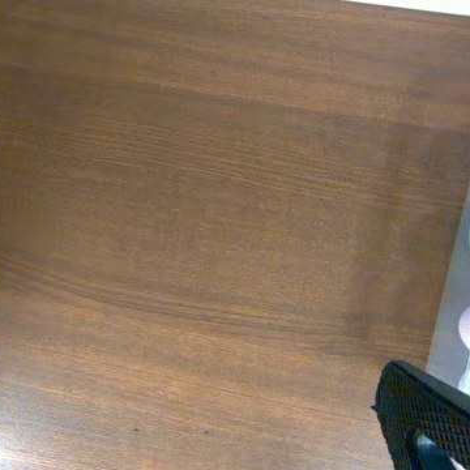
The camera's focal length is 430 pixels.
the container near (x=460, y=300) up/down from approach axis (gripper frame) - 0.167 meters down
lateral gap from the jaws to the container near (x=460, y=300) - 0.275 meters to the right
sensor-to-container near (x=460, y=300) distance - 0.414 meters
